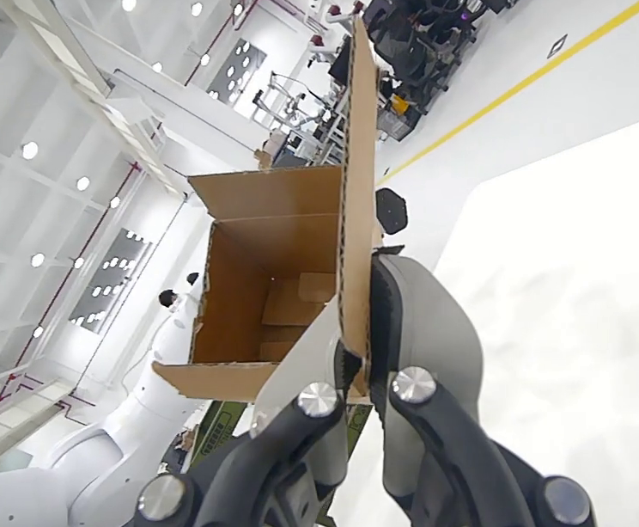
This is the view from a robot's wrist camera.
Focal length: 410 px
What depth does the camera see the point at <54, 339> at in metres?
=> approx. 6.25 meters
Estimate how far from the lens the point at <307, 21> is. (Unit: metres)
=> approx. 7.05 meters
Depth to the point at <62, 236>, please. (Unit: metres)
=> approx. 6.28 meters
Is the point at <512, 146> out past 5 meters from the camera?
=> no
What distance is there between the point at <62, 236> and the point at <490, 82> in metres?
=> approx. 6.04 meters
